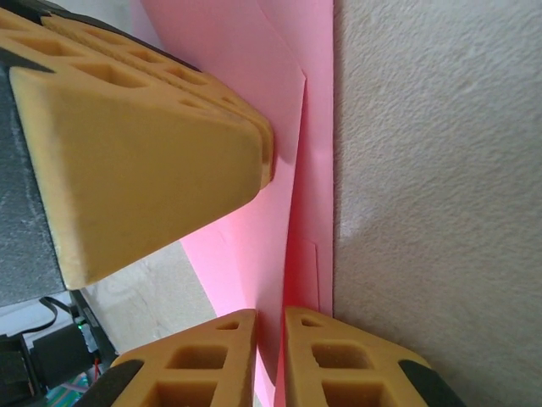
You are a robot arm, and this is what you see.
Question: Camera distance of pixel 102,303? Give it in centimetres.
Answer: 35.6 centimeters

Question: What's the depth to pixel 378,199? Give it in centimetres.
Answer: 6.7 centimeters

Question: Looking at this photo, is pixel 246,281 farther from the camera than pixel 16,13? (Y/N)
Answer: Y

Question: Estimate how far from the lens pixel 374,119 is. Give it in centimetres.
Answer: 6.3 centimeters

